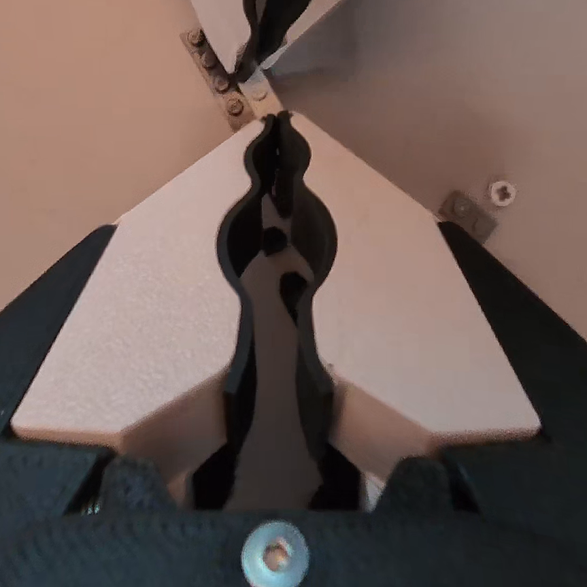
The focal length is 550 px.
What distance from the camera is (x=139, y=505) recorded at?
62mm

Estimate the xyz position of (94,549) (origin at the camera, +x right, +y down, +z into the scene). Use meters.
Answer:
(-0.018, 0.022, 0.055)

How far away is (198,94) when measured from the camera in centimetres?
15.7

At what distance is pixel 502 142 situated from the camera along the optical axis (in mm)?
164

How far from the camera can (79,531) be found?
5.7 centimetres

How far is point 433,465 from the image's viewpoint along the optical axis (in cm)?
6.5

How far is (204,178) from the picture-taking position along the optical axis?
0.104 metres

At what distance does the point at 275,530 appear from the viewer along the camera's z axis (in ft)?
0.189

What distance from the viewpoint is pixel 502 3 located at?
158 millimetres

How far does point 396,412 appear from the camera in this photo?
2.75 inches
